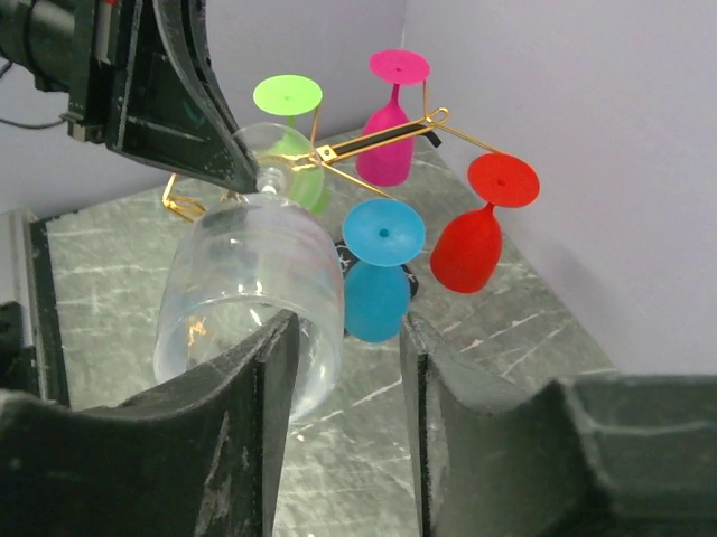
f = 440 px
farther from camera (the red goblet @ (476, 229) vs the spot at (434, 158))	The spot at (434, 158)
